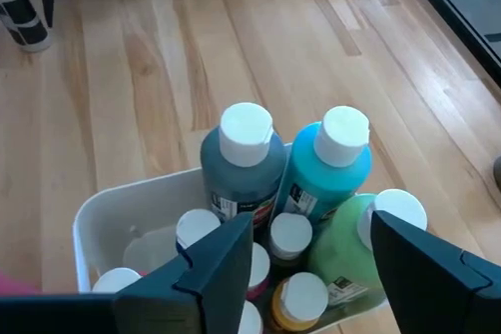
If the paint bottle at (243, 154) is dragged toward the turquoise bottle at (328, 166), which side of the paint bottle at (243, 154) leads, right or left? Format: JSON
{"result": "right"}
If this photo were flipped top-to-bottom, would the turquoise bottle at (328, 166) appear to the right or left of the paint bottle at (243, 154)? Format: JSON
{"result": "right"}
